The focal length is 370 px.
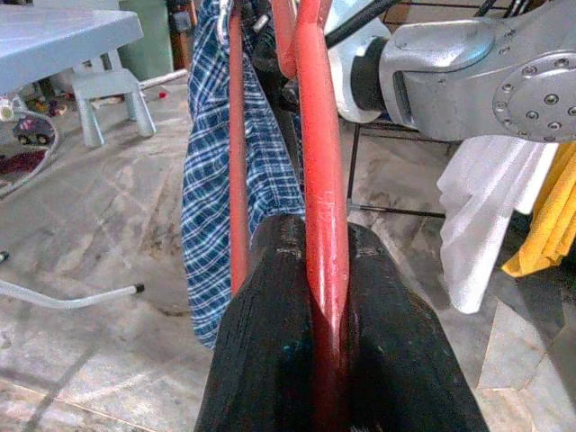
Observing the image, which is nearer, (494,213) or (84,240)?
(494,213)

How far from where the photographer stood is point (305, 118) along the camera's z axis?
0.273ft

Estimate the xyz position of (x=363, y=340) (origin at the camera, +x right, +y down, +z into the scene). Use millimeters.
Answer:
(11, 19, 57)

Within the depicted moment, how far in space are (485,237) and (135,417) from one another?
926 mm

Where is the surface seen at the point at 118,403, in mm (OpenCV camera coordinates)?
(-398, 433, 840)

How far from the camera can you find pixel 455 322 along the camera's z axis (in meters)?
1.05

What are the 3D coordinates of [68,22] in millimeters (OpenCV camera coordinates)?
(-384, -335, 629)

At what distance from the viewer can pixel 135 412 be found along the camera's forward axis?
0.83 meters

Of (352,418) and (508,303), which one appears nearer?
(352,418)

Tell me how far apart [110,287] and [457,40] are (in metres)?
1.14

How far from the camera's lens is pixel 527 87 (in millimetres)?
190

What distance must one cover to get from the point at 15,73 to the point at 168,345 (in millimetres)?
707

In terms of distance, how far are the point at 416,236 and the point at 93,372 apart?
1097 millimetres

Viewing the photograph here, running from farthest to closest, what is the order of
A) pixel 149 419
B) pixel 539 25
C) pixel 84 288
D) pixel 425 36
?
pixel 84 288 > pixel 149 419 > pixel 425 36 > pixel 539 25

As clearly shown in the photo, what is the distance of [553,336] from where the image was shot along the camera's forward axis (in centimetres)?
102.6

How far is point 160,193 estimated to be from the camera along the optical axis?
58.84 inches

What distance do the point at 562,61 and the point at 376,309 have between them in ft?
0.61

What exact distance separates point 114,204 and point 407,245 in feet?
3.68

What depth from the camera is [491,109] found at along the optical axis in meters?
0.21

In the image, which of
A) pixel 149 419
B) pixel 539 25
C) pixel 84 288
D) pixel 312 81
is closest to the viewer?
pixel 312 81

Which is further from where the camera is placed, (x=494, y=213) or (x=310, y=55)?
(x=494, y=213)

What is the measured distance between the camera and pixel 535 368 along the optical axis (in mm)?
952

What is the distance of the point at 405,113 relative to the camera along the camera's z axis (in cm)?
24.8
